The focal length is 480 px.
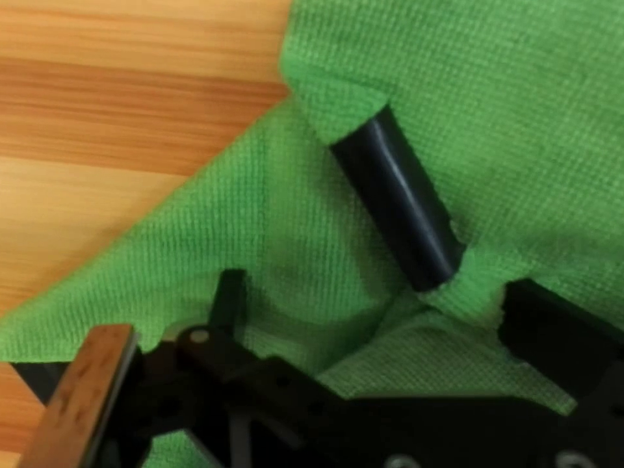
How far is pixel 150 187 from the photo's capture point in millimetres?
165

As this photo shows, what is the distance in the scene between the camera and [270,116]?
5.78 inches

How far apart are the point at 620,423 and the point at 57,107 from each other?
0.569 ft

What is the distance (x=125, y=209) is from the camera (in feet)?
0.551

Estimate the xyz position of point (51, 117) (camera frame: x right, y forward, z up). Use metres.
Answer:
(-0.088, 0.159, 0.039)

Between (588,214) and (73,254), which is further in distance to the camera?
(73,254)

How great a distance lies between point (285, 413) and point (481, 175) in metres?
0.092

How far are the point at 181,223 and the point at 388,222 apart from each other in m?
0.065

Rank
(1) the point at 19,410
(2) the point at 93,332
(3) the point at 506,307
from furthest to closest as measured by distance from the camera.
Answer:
(1) the point at 19,410 → (3) the point at 506,307 → (2) the point at 93,332

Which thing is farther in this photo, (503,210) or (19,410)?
(19,410)

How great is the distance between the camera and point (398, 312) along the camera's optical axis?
0.517 feet

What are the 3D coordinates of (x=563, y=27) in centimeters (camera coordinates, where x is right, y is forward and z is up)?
(6.5, 12.5, 5.3)

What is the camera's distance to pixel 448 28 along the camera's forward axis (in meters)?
0.126

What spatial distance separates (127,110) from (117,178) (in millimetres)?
24

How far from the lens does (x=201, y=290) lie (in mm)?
159

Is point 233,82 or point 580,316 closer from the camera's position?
point 580,316

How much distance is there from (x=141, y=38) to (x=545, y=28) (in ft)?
0.385

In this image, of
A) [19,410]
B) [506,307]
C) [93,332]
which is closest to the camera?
[93,332]

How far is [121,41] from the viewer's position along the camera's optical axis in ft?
0.493

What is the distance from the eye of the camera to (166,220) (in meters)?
0.151

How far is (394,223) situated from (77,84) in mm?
113

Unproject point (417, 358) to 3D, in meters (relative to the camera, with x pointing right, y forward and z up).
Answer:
(0.032, 0.147, -0.038)

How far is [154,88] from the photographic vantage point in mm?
154
